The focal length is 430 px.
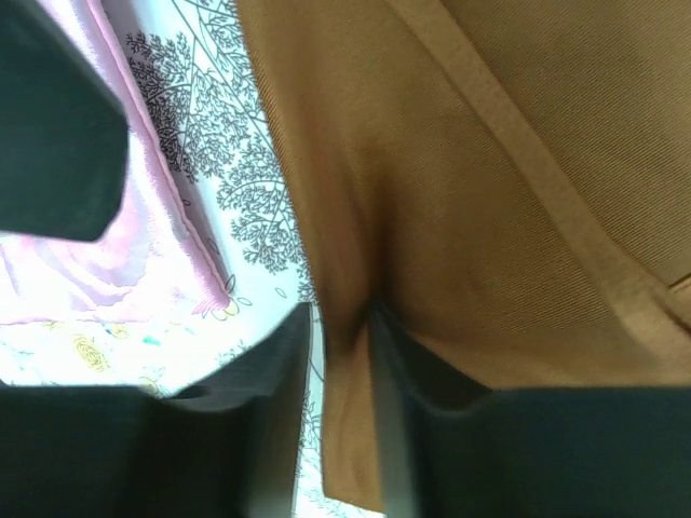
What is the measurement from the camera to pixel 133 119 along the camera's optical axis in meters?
0.133

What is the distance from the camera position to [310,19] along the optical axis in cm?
11.4

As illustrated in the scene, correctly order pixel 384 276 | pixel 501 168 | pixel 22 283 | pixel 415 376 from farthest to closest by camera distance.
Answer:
pixel 22 283 > pixel 384 276 > pixel 501 168 > pixel 415 376

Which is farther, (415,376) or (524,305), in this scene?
(524,305)

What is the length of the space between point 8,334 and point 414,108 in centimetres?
29.0

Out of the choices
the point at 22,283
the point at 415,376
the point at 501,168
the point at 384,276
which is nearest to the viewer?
the point at 415,376

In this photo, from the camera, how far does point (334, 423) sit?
0.532 ft

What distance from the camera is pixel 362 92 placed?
0.119 meters

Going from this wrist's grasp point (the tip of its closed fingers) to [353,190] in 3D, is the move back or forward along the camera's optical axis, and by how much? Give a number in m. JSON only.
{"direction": "back", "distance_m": 0.018}

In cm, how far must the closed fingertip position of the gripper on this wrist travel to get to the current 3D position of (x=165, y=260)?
6.8

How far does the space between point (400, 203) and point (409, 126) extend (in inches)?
0.87

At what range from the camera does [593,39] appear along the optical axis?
9.3 cm

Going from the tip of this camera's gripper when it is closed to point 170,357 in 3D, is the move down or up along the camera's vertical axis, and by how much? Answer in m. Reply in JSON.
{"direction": "down", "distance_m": 0.028}

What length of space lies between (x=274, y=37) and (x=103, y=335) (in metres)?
0.186

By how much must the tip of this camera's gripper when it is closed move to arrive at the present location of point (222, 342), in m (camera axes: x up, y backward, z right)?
(-0.017, -0.043, -0.054)

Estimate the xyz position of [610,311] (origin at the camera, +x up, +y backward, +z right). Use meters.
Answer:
(-0.013, -0.116, 0.073)

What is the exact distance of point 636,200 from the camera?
0.104 metres

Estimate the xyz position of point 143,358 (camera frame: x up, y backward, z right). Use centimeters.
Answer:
(-5.0, -22.1, -10.6)

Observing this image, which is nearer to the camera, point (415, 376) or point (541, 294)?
point (415, 376)

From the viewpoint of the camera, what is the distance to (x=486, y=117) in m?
0.108

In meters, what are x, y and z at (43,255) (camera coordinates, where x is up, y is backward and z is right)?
(0.004, -0.192, -0.138)

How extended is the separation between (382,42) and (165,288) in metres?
0.117

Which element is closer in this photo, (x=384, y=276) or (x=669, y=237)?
(x=669, y=237)

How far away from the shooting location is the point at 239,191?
153mm

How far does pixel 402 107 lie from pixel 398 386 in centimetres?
7.6

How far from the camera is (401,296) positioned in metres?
0.140

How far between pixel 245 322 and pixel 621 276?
0.447 feet
